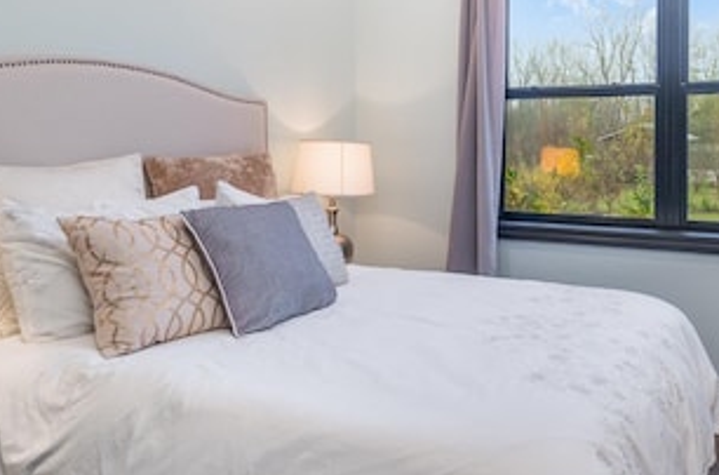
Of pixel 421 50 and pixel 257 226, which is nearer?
pixel 257 226

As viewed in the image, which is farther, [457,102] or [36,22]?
[457,102]

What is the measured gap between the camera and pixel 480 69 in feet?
10.7

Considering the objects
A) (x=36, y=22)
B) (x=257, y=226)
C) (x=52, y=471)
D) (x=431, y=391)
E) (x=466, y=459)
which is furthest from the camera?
(x=36, y=22)

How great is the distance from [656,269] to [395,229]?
1.55 meters

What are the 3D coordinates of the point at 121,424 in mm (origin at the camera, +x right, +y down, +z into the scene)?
(-505, 404, 1690)

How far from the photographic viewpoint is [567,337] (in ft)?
5.80

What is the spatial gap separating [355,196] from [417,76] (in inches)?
30.7

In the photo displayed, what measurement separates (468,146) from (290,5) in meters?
1.22

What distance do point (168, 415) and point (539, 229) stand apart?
223cm

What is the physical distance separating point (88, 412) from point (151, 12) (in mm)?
1771

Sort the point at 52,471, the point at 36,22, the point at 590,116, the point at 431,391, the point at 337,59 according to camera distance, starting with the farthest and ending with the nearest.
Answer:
the point at 337,59
the point at 590,116
the point at 36,22
the point at 52,471
the point at 431,391

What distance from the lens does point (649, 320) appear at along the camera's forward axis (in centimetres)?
191

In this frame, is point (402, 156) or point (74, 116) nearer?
point (74, 116)

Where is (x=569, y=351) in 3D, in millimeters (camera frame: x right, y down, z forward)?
(556, 299, 1656)

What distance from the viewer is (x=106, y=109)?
267cm

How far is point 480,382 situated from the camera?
1.49m

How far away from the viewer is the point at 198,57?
10.1 ft

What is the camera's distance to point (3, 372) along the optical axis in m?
1.97

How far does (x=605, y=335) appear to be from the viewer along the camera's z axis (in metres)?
1.77

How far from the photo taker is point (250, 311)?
6.63 ft

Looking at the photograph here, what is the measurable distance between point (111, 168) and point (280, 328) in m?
0.95

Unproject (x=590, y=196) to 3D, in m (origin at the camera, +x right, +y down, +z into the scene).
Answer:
(1.24, -0.21, 3.27)
